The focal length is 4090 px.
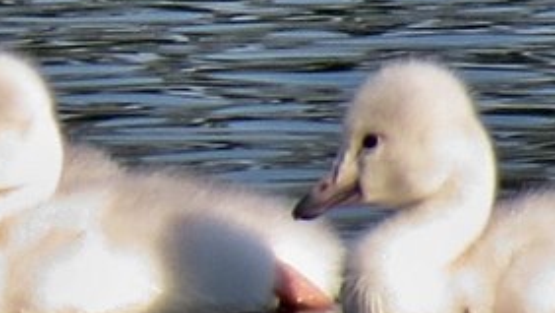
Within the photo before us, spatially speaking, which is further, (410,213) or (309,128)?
(309,128)

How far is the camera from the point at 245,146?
46.3 ft

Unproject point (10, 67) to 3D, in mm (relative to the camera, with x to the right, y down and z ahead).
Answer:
(-797, -265, 12235)

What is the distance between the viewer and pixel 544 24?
16462 mm

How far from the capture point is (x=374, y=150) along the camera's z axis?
38.6 ft

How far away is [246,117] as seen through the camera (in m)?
14.6

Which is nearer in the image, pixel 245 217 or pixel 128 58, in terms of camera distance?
pixel 245 217

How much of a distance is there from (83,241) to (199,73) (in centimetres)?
346

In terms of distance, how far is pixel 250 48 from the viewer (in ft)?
52.6

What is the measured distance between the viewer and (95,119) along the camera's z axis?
1484cm

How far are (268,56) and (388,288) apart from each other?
4270 millimetres

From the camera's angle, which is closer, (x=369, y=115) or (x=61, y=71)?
(x=369, y=115)

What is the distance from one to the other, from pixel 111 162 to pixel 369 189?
123 centimetres

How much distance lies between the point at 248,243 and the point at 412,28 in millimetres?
4396

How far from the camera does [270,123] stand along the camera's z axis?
14494 millimetres

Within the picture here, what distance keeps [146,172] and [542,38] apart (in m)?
3.99

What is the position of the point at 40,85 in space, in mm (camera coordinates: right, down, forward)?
(-714, -213, 12321)

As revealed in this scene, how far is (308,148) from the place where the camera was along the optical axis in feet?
46.1

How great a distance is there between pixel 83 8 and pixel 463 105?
557 centimetres

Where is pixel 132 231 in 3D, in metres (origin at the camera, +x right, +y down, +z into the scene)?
(-0.43, 0.22, 12.16)

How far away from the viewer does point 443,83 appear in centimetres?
1171
